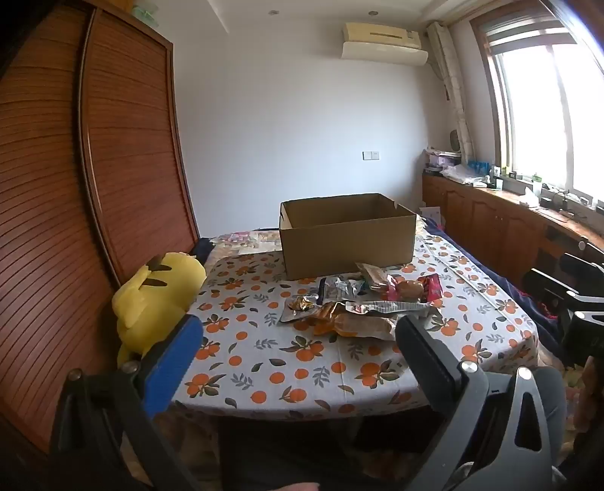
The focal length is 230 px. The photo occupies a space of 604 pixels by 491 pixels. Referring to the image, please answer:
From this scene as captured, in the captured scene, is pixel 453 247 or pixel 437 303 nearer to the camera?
pixel 437 303

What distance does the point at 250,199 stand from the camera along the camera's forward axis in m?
2.22

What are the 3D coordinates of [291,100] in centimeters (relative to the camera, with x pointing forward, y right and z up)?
(182.8, -8.1, 138.8)

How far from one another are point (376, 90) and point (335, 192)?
1.16 metres

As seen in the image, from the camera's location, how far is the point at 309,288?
47.7 cm

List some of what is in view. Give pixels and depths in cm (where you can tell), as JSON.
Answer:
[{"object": "orange-print cloth", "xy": [264, 362], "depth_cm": 31.1}, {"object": "wooden wardrobe", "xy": [76, 188]}, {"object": "yellow plush toy", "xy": [154, 298], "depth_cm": 58.1}, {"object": "open cardboard box", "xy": [347, 241], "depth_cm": 47.6}]

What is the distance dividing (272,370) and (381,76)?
2497mm

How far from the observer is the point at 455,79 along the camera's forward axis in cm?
134.5

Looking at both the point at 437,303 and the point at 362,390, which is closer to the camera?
the point at 362,390

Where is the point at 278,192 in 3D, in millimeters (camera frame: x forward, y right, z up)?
(2199, -213, 568)

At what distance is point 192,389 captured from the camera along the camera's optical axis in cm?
26.2

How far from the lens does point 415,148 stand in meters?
2.02

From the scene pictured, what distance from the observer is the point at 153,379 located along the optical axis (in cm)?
6.1

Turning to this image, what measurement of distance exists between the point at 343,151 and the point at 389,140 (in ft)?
1.61

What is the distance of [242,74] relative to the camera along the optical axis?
1684 mm

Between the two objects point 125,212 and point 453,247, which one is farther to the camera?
point 125,212

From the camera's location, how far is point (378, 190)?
2.21 meters

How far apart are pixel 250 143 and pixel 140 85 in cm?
137.2
